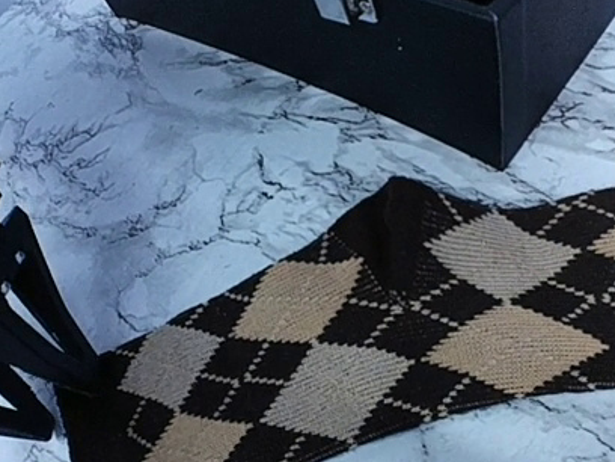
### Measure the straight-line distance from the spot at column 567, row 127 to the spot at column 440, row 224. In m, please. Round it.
About 0.08 m, straight-line.

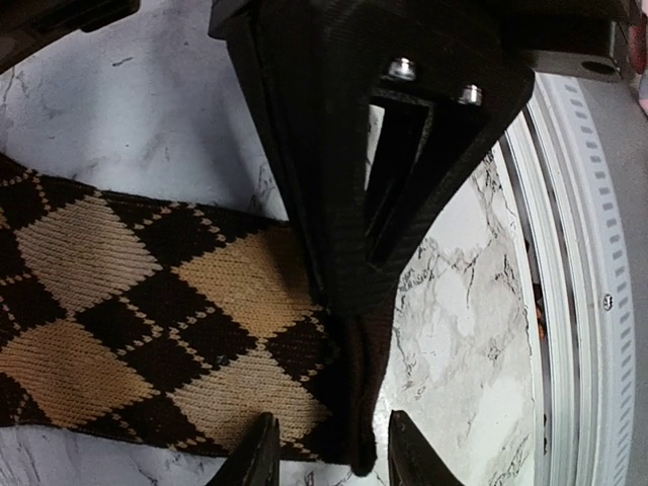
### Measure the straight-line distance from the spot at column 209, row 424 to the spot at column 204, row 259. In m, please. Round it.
About 0.05 m, straight-line.

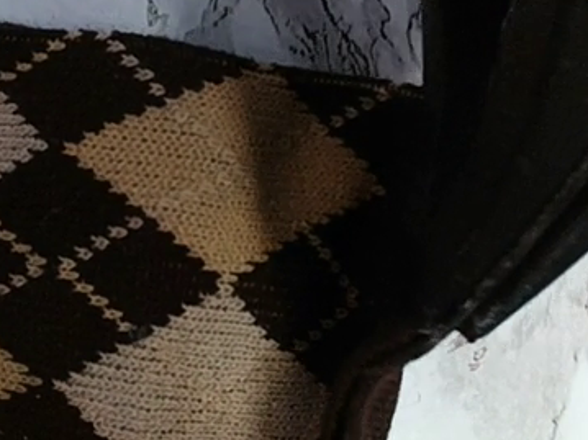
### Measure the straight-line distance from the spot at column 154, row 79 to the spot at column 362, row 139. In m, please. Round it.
About 0.04 m, straight-line.

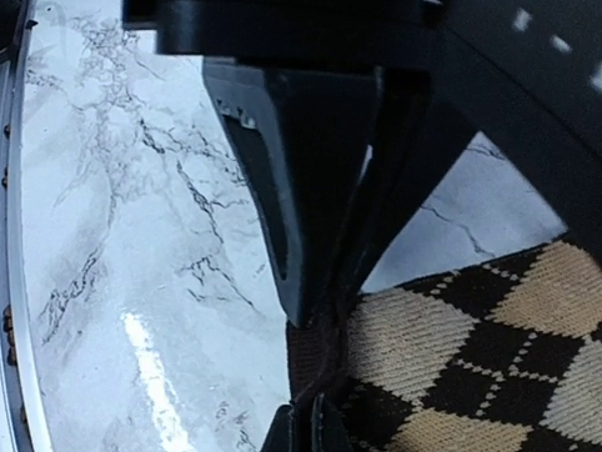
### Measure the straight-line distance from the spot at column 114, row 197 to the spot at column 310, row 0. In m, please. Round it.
About 0.14 m, straight-line.

